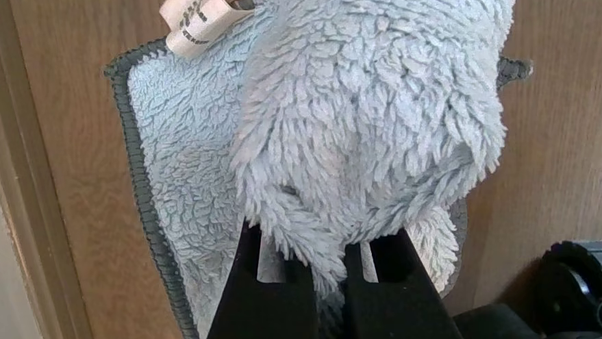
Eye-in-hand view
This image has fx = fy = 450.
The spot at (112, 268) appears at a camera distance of 53.4 cm.
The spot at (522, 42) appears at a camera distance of 45.3 cm.
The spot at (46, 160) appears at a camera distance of 46.9 cm.
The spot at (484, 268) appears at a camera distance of 56.4 cm.
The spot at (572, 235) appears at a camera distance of 55.0 cm.
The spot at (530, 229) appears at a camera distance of 54.4 cm.
